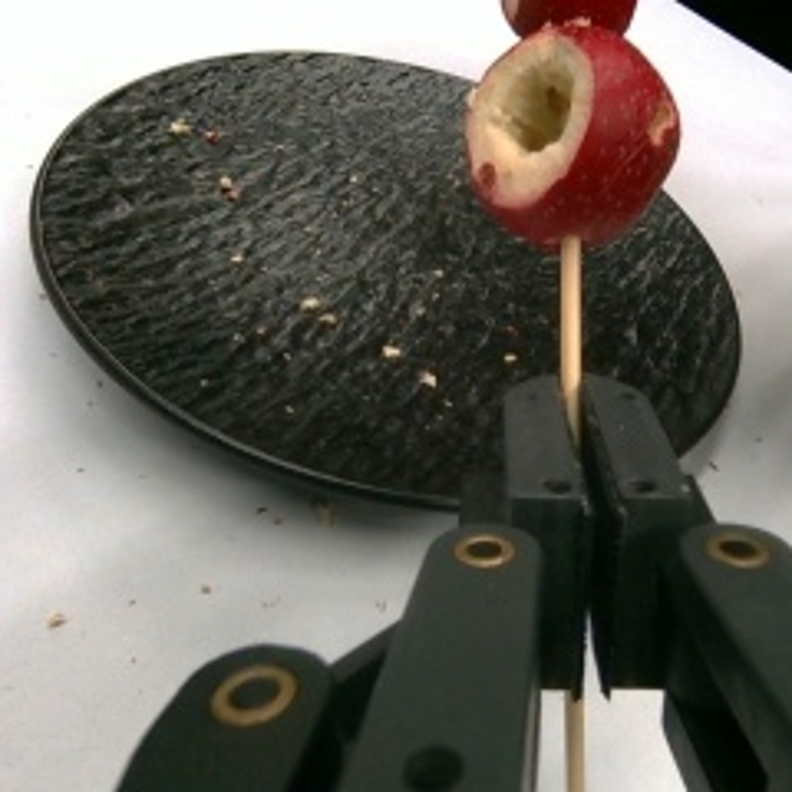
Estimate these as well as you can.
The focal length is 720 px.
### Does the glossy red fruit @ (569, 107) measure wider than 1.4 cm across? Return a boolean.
true

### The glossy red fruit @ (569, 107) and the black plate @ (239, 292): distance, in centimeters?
12.8 cm

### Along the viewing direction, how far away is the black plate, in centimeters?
19.2 cm

